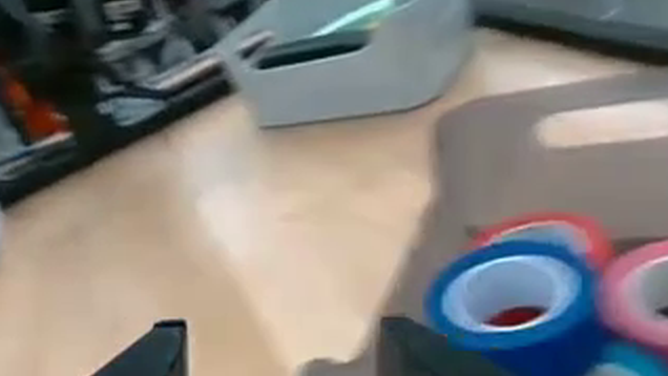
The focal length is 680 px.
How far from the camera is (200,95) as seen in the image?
0.74 metres

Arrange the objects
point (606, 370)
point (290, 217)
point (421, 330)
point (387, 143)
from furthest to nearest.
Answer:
point (387, 143) > point (290, 217) > point (606, 370) > point (421, 330)

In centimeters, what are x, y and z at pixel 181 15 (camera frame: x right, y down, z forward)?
(-53.2, -59.7, 234.0)

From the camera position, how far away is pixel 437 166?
0.34 meters

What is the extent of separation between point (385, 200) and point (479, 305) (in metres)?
0.19

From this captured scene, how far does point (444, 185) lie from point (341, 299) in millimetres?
88

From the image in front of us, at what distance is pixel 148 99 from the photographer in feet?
2.49

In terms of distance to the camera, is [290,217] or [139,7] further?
[139,7]

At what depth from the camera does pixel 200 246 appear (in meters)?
0.48

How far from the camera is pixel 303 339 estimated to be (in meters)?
0.36

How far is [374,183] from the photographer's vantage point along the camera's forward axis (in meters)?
0.47

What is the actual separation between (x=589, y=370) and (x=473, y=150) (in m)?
0.13

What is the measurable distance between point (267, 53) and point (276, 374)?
339 millimetres

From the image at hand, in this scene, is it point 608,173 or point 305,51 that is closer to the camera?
point 608,173

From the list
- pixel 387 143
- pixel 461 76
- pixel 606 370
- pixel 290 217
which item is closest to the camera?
pixel 606 370

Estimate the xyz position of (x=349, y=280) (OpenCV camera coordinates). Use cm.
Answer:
(0.8, 5.2, 38.9)

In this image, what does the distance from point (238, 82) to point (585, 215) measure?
0.35m

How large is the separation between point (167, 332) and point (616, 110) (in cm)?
27.8

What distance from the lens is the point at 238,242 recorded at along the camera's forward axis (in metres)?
0.47

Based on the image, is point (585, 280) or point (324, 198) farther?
point (324, 198)

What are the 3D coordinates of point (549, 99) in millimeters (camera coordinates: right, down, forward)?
(93, -38, 325)

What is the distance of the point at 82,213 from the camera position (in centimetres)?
60.8

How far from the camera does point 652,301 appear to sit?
277mm
